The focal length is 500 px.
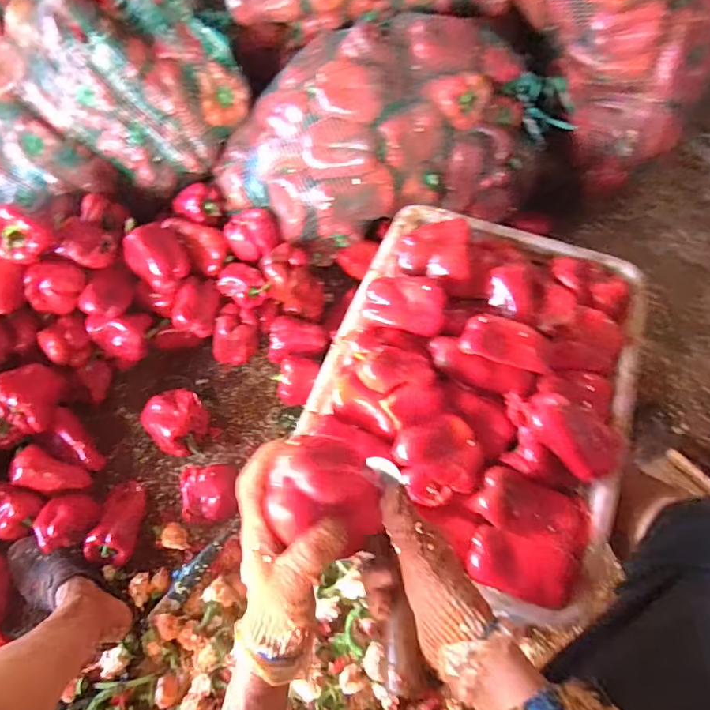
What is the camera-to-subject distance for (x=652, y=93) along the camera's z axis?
0.912m

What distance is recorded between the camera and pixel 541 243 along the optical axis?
75.0 cm

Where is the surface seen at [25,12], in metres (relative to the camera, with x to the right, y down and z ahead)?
(-0.571, -0.582, 0.869)

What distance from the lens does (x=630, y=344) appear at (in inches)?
25.67

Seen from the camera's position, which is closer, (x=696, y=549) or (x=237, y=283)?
(x=696, y=549)

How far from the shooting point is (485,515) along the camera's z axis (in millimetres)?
535

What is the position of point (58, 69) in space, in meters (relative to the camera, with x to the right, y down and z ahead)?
(-0.507, -0.476, 0.850)

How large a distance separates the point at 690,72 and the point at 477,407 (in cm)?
74.4

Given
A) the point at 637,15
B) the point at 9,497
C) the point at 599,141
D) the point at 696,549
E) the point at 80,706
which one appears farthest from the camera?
the point at 599,141

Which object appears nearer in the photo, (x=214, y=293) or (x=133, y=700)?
(x=133, y=700)

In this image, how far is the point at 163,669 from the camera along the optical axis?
0.658m

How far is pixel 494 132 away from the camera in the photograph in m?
0.877

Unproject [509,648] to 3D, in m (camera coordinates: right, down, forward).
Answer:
(0.103, 0.201, 0.330)

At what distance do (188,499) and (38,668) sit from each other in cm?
32.8

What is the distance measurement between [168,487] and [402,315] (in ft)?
1.610

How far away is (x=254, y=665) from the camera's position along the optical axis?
324 millimetres

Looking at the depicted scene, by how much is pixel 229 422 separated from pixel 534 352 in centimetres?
51.6

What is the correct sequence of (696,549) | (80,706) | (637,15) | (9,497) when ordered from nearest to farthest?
(696,549)
(80,706)
(9,497)
(637,15)

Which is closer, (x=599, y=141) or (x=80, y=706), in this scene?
(x=80, y=706)

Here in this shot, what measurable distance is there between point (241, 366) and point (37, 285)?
1.195 feet

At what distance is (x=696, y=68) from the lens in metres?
0.930

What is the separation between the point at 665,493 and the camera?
601mm

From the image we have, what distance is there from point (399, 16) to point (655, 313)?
681 mm
